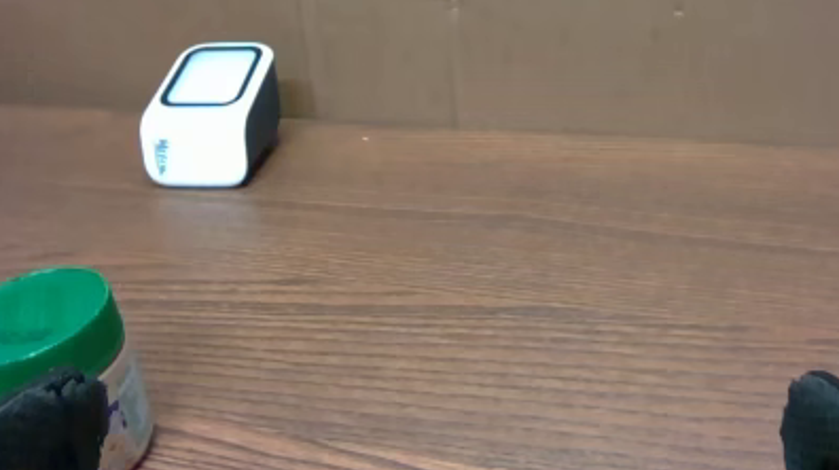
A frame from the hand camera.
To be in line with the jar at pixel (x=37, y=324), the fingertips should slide 17.3 centimeters left.
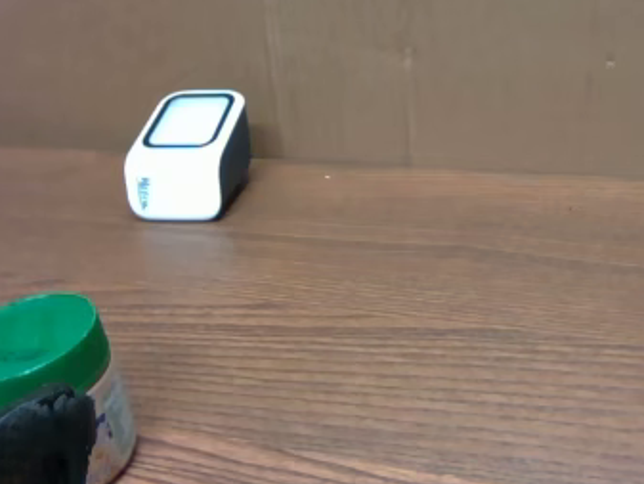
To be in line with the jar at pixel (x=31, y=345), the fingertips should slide 17.3 centimeters left.
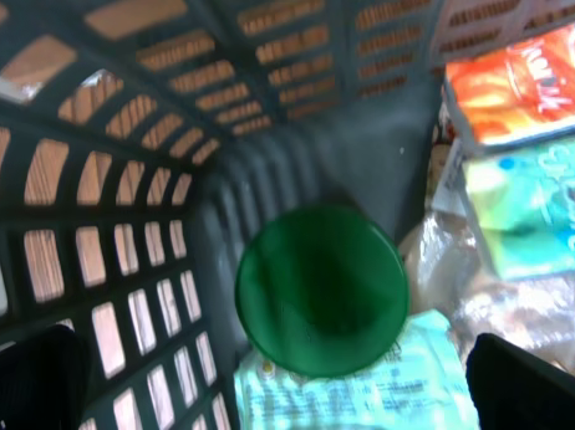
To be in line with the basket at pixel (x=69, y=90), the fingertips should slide 6.3 centimeters left.
